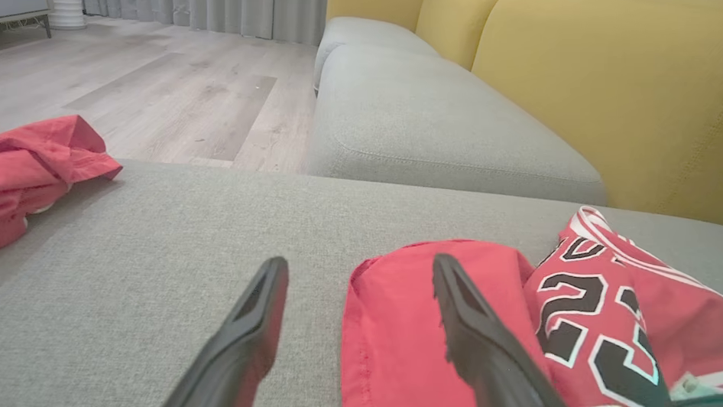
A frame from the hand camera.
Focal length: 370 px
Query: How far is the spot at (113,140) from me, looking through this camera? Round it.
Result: roughly 128cm
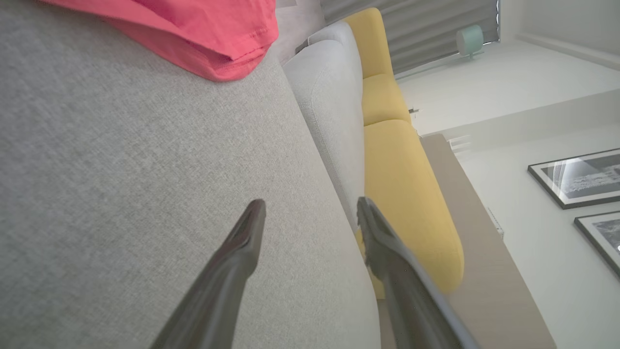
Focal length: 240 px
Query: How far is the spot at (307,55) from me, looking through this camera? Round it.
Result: roughly 105cm
